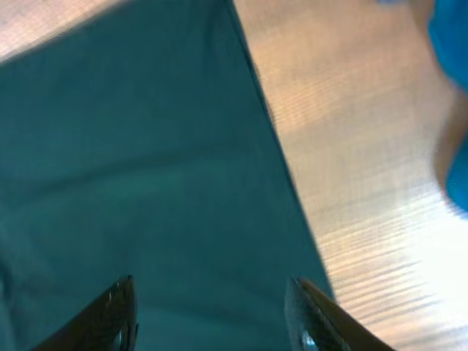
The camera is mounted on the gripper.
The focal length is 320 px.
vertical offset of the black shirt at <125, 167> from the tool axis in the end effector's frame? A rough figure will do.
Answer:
0.07 m down
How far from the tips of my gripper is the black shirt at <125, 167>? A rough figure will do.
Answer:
approximately 0.28 m
